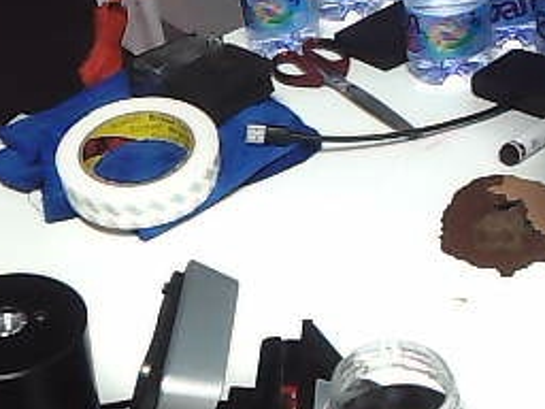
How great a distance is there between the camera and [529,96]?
739 mm

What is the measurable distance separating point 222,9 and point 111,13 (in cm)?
29.4

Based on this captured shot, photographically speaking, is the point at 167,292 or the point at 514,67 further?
the point at 514,67

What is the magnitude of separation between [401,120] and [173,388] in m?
0.467

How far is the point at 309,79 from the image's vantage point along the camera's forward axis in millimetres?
825

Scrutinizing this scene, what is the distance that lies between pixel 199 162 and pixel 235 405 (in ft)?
0.963

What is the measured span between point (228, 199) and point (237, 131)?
65 millimetres

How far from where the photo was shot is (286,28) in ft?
2.788

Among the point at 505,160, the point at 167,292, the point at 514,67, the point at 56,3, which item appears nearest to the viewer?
the point at 167,292

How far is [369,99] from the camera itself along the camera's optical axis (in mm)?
791

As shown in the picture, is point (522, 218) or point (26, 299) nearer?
point (26, 299)

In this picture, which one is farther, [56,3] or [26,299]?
[56,3]

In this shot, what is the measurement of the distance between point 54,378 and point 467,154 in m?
0.430

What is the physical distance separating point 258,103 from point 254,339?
9.61 inches

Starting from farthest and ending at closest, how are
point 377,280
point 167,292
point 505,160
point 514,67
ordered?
point 514,67 > point 505,160 > point 377,280 > point 167,292

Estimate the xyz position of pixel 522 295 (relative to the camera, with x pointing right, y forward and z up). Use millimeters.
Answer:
(149, 579, -54)

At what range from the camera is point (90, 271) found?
654mm

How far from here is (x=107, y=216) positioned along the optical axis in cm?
66.2

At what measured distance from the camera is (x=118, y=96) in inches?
31.71

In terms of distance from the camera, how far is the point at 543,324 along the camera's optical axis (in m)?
0.557

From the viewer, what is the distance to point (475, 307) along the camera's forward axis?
576mm

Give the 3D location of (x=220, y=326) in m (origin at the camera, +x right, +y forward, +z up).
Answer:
(-0.019, 0.355, -0.045)

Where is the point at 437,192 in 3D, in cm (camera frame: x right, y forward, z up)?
(11.5, 67.6, 0.8)
